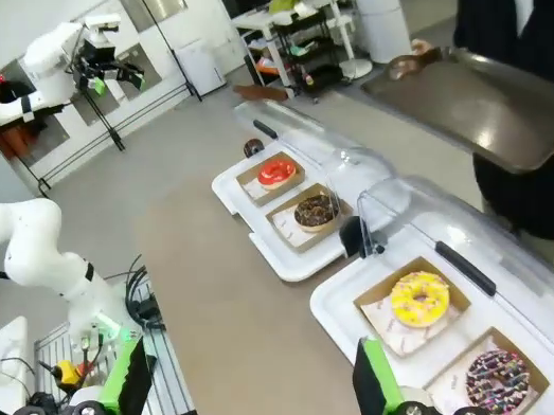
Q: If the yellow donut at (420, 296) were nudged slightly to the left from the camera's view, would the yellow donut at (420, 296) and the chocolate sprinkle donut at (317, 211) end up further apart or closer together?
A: closer together
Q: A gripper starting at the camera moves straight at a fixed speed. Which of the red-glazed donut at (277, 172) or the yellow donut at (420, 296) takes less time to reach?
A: the yellow donut
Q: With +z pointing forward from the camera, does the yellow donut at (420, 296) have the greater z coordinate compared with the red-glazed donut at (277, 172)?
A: no
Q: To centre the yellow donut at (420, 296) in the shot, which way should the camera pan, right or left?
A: right
